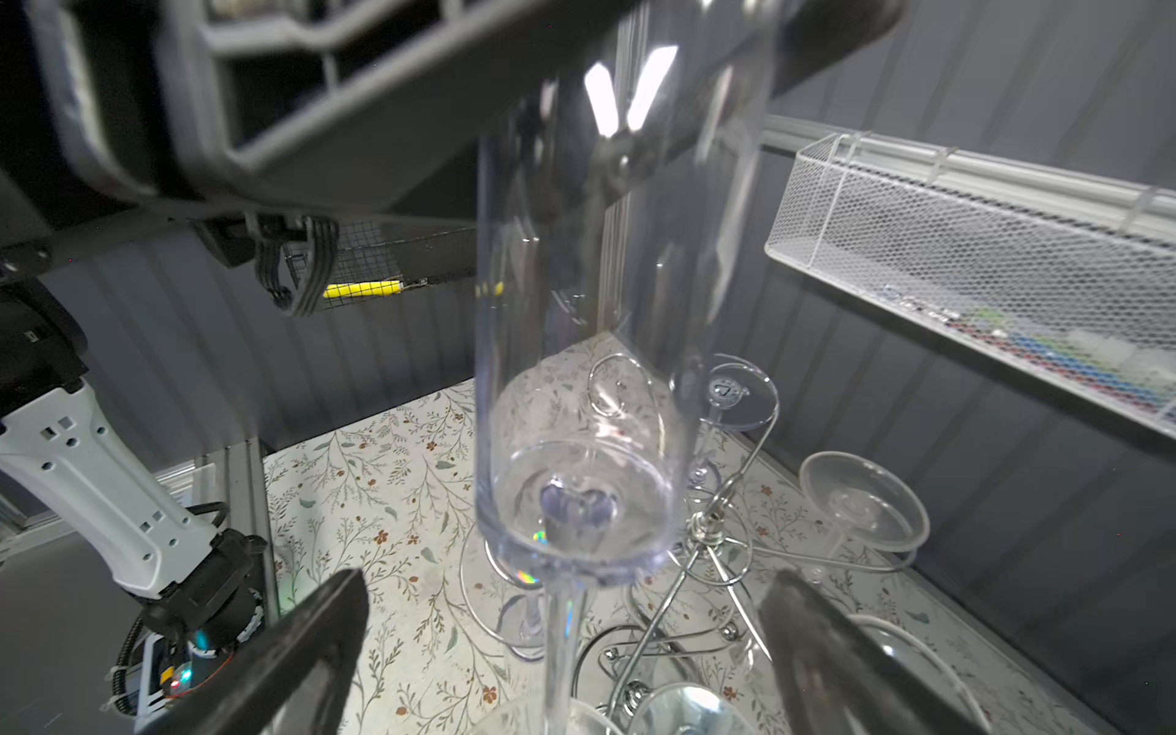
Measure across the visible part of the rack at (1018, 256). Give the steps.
Physical size: about 17.1 cm
Edge pixels: (964, 344), (1042, 166)
Size in the image = sqrt((1042 - 964)^2 + (344 - 166)^2) = 194 px
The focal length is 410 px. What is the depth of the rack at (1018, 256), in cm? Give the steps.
Distance from the camera = focal length * physical size / size in the image = 410 * 17.1 / 194 = 36.1 cm
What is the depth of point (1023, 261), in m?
0.345
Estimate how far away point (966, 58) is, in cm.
40.3
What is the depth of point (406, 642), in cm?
48.4
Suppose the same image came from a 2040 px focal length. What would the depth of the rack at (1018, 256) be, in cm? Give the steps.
Distance from the camera = focal length * physical size / size in the image = 2040 * 17.1 / 194 = 179.8 cm
